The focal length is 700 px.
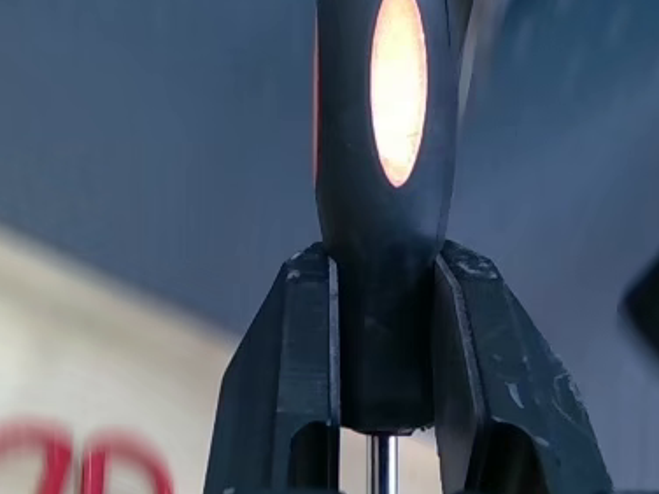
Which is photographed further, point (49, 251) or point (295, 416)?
point (49, 251)

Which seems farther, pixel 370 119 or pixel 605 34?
pixel 605 34

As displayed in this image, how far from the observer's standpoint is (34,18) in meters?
0.278

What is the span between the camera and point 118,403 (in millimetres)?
340

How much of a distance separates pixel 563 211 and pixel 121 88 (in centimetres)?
20.2

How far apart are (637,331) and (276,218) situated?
16.9 cm

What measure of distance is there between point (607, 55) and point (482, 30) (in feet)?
0.210

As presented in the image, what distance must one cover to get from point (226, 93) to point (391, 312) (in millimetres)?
201

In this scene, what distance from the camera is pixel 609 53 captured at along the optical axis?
0.857 feet

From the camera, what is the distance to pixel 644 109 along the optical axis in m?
0.275

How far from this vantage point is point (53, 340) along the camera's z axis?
0.342m

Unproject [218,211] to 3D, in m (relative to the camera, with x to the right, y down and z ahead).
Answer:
(-0.054, -0.018, 0.335)

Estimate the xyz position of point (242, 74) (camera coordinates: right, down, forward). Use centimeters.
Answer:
(-3.6, -7.2, 28.5)

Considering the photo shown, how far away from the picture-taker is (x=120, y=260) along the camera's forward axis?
0.365m

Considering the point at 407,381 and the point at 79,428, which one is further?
the point at 79,428

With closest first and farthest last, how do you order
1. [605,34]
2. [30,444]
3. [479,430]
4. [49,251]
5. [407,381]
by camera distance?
[479,430] < [407,381] < [605,34] < [30,444] < [49,251]

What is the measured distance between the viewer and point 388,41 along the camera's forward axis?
0.372ft

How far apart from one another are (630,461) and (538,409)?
407mm

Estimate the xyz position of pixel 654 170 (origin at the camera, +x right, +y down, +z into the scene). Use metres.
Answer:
(0.139, -0.033, 0.293)

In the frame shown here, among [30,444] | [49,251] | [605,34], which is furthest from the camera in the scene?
[49,251]

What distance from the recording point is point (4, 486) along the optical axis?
0.290 m

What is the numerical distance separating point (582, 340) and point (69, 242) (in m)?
0.274

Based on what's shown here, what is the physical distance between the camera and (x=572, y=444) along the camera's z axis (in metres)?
0.076
